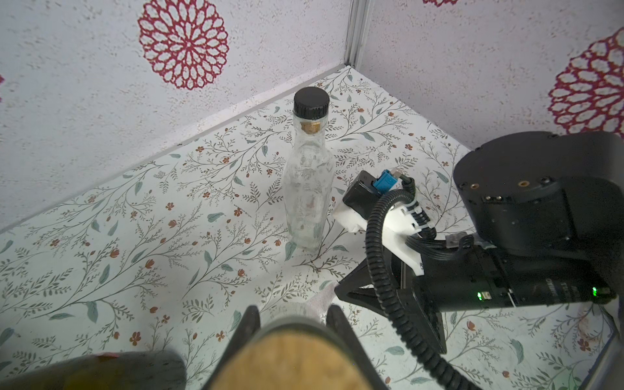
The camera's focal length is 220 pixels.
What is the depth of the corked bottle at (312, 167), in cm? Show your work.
Physical size ≈ 5.3 cm
Edge pixels: (286, 164), (334, 171)
Size in pixels = √((334 - 286)² + (171 - 164)²) = 49 px
Distance = focal length · physical size / size in pixels = 220 · 5.3 / 49 = 23.8 cm
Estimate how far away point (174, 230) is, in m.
0.408
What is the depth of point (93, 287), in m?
0.363
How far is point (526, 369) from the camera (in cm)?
29.2
